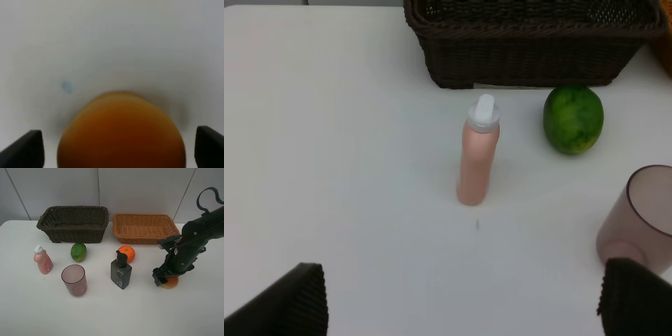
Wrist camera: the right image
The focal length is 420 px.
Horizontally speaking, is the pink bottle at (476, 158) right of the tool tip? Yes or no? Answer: yes
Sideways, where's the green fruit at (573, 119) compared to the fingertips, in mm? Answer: right by 125 millimetres
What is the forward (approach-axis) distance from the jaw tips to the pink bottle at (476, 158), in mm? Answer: 243 millimetres
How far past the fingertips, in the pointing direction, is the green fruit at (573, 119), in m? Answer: 0.325 metres
